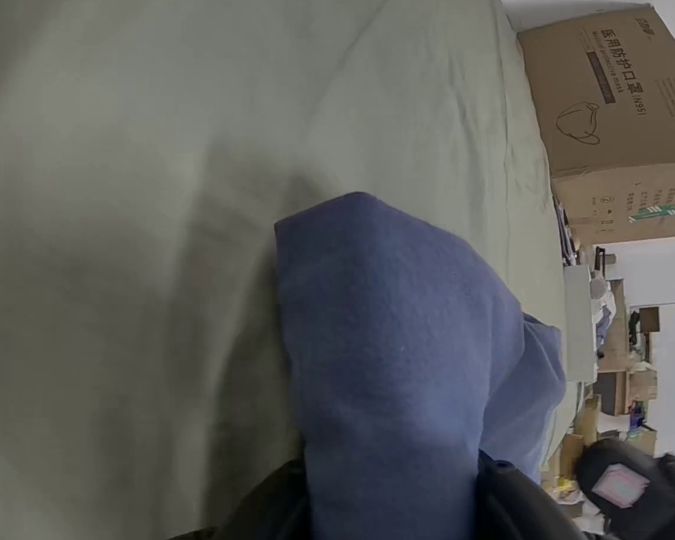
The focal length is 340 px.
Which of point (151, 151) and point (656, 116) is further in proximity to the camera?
point (656, 116)

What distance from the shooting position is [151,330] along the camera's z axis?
0.074 meters

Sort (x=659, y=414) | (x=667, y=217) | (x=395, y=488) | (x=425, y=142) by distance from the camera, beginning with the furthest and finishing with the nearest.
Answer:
1. (x=659, y=414)
2. (x=667, y=217)
3. (x=425, y=142)
4. (x=395, y=488)

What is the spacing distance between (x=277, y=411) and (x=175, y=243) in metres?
0.057

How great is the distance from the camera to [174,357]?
0.078 m

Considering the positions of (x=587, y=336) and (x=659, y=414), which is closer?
(x=587, y=336)

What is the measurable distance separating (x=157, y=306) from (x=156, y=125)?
46 mm

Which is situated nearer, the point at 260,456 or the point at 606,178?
the point at 260,456

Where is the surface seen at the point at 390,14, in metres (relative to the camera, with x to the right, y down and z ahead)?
(0.024, -0.163, 0.174)

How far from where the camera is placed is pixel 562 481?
0.974m

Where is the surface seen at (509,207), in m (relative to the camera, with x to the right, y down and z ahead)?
(0.172, -0.068, 0.308)

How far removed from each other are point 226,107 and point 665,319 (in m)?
3.250

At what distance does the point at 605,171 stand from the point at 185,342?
0.855m

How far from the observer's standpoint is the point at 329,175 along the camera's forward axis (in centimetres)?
12.4

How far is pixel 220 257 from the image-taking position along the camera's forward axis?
0.090m

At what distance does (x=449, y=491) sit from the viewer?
0.066m

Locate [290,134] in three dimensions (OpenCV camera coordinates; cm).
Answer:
(-1.7, -4.7, 11.1)

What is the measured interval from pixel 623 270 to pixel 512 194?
2.876 meters

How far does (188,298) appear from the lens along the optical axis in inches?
3.25

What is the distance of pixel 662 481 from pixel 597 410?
1.828 metres

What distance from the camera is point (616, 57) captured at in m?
0.586

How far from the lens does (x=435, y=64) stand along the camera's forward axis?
0.213 metres

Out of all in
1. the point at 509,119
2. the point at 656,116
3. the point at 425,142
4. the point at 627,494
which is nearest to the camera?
the point at 627,494
